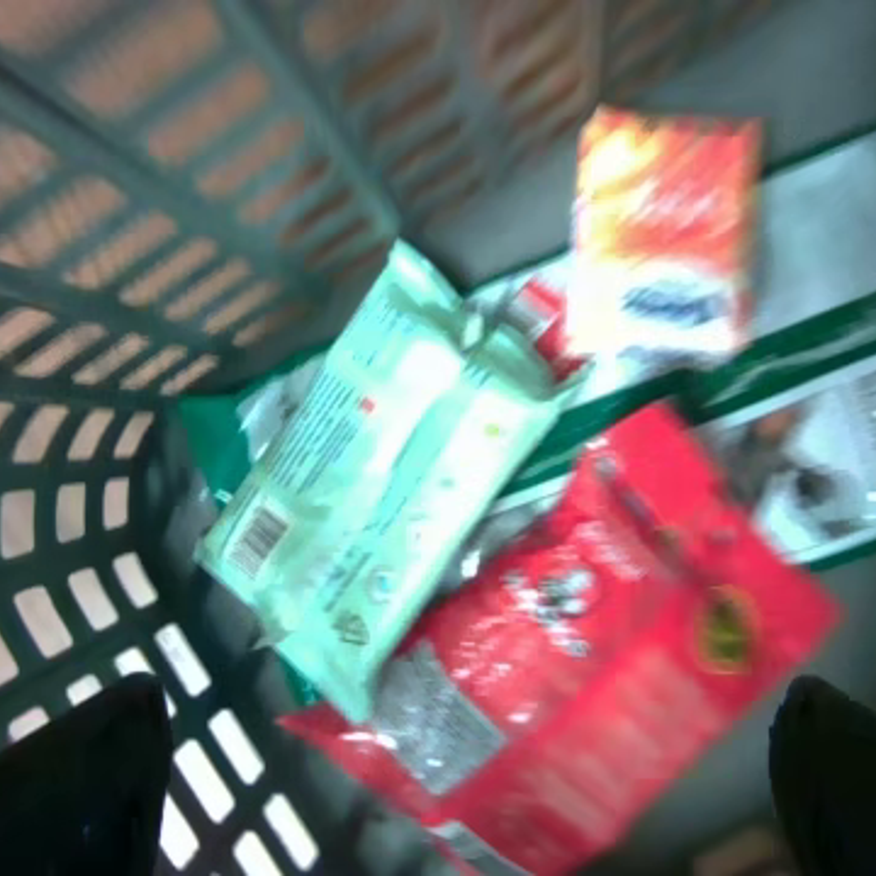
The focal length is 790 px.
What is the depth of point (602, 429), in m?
0.268
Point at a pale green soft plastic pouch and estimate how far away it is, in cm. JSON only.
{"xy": [429, 410], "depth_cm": 24.2}
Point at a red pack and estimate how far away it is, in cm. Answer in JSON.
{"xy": [636, 619], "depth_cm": 24.5}
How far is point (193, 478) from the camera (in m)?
0.286
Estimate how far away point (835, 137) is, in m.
0.264
